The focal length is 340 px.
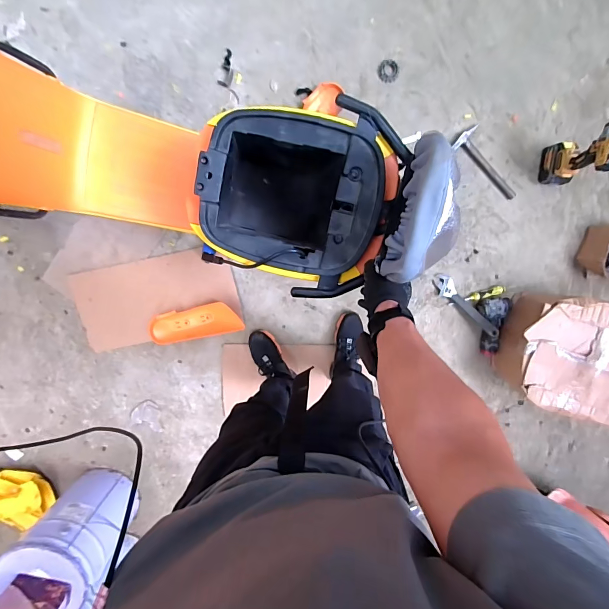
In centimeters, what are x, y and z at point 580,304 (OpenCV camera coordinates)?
(87.4, -0.1, 107.7)

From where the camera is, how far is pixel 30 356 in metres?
1.24

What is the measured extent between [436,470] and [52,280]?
4.531 feet

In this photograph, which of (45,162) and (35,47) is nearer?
(45,162)

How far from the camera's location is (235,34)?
1.07 metres

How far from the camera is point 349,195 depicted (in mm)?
579

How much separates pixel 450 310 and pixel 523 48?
881 millimetres

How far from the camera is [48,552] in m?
1.05

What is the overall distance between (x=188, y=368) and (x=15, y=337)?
0.62 metres

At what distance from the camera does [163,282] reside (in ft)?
3.92

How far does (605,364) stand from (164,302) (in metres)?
1.48

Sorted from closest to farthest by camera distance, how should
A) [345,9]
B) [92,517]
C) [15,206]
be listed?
[15,206] → [345,9] → [92,517]

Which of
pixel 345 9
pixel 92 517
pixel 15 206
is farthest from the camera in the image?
pixel 92 517

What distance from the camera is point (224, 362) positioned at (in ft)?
4.13

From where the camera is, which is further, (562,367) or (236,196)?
(562,367)

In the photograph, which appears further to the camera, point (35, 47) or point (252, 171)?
point (35, 47)

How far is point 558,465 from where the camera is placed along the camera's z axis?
1375mm

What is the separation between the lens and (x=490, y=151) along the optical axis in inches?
45.17

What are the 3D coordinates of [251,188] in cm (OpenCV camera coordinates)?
(-12.8, -27.9, 82.0)

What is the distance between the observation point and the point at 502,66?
110.7cm

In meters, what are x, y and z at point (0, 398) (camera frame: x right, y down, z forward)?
(-1.144, 0.354, 1.282)

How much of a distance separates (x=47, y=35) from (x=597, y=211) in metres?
1.93

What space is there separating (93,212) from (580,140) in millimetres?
1545
